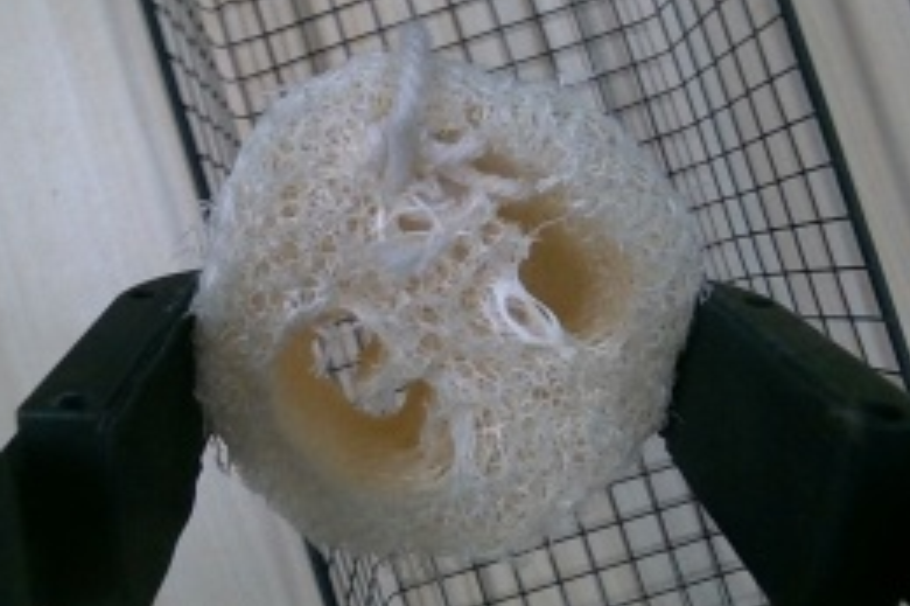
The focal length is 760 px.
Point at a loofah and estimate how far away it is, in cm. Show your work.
Pixel: (442, 303)
Edge pixels: (345, 545), (528, 86)
Span in the image = √((528 - 345)² + (545 - 86)²) = 494 px
True span ≈ 5.2 cm
Distance = focal length × true span / span in the image = 760 × 5.2 / 494 = 8.0 cm
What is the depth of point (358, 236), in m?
0.074
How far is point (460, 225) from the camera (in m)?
0.074
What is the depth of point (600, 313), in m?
0.077
